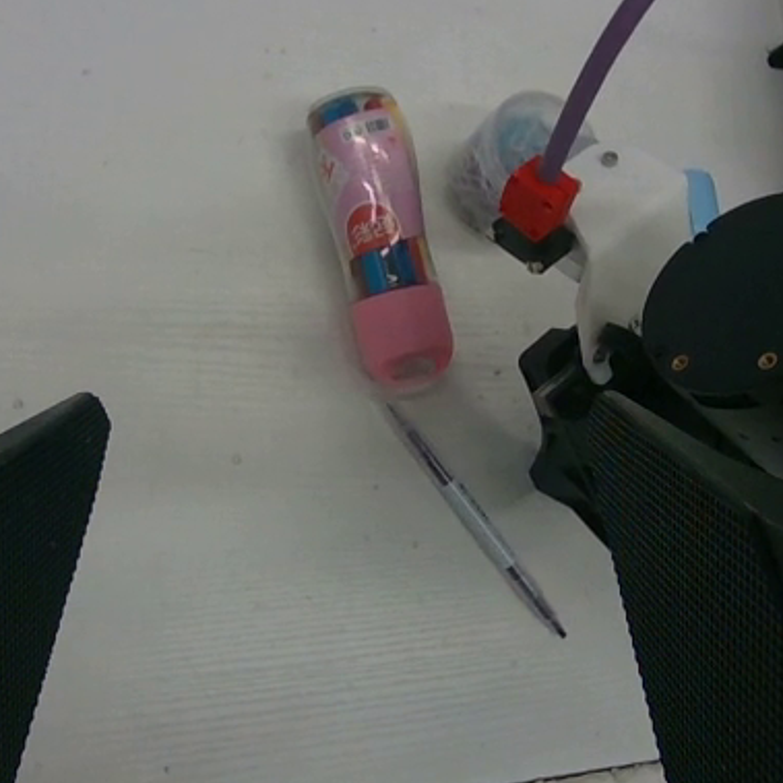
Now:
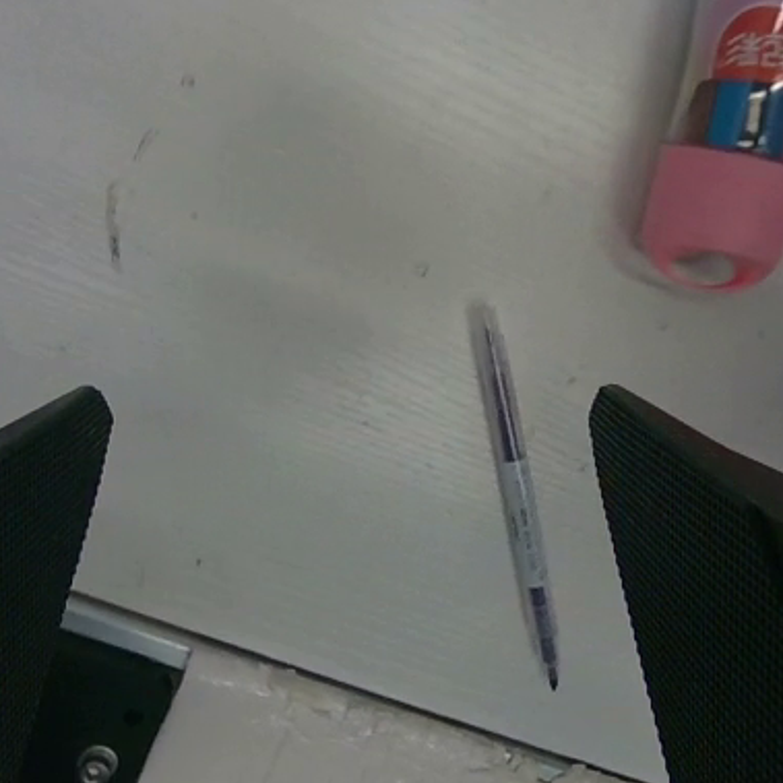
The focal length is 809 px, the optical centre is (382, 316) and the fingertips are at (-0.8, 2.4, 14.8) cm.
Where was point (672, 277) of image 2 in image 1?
[402, 387]
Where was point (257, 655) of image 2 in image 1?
out of view
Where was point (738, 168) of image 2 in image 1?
[397, 299]
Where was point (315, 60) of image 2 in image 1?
[100, 353]
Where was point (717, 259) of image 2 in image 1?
[419, 361]
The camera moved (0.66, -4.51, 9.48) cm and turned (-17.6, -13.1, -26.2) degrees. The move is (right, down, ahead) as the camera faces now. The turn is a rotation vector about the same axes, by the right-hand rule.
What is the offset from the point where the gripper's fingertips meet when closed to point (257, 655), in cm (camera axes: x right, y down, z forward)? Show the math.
Match in image 1: out of view, so can't triangulate
Depth ≈ 28.2 cm
Right of the camera = (x − centre x) × depth ÷ focal length = (257 − 382) × 28.2 ÷ 809 = -4.4 cm
Down from the camera = (y − centre y) × depth ÷ focal length = (655 − 316) × 28.2 ÷ 809 = 11.8 cm
From the fingertips = (right, down, depth) − fingertips = (-4.4, 11.8, 28.2) − (-0.8, 2.4, 14.8) = (-3.6, 9.4, 13.4) cm
Between the fingers? no
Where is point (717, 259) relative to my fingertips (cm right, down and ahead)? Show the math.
Match in image 1: (419, 361)
Lens distortion: small
Corrected for the turn = (419, 361) rotated by (17.6, 13.1, 26.2) degrees = (641, 170)
Disparity in y = 170 − 259 = -89 px
Pixels from centre = 170 − 316 = -146 px
Depth = (focal length × move down − pixels from centre × move ahead) ÷ disparity = (809 × (-4.51) − (-146) × 9.48) ÷ (-89) = (-3648.59 − (-1384.08)) ÷ (-89) = -2264.51 ÷ (-89) = 25.4 cm
Right of the camera = (x − centre x) × depth ÷ focal length = (717 − 382) × 25.4 ÷ 809 = 10.5 cm
Down from the camera = (y − centre y) × depth ÷ focal length = (259 − 316) × 25.4 ÷ 809 = -1.8 cm
From the fingertips = (right, down, depth) − fingertips = (10.5, -1.8, 25.4) − (-0.8, 2.4, 14.8) = (11.3, -4.2, 10.6) cm
Between the fingers? no
